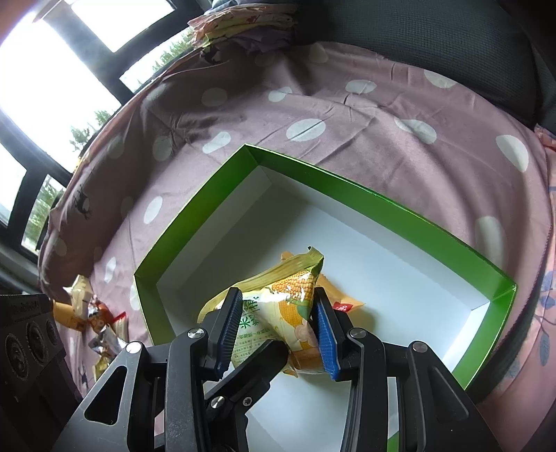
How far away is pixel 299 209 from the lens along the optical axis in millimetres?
236

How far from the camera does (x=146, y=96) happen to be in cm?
42.8

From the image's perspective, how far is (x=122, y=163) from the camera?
464 millimetres

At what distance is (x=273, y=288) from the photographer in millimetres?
110

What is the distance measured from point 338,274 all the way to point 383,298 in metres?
0.046

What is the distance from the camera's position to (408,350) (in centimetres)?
6.4

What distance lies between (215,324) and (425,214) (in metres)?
0.207

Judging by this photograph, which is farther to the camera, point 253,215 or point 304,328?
point 253,215

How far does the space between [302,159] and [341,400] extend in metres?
0.284

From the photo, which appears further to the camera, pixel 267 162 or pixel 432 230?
pixel 267 162

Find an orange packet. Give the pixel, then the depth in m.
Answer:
(342,303), 0.155 m

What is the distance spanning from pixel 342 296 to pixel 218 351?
0.120m

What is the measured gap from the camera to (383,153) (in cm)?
23.2

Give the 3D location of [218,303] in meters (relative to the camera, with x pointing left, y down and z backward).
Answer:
(0.036, 0.040, -0.125)

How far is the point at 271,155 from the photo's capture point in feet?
0.647

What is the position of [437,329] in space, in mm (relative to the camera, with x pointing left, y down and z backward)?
(-128, 72, -123)

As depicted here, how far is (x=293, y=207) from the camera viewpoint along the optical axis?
0.790ft

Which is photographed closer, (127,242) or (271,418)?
(271,418)
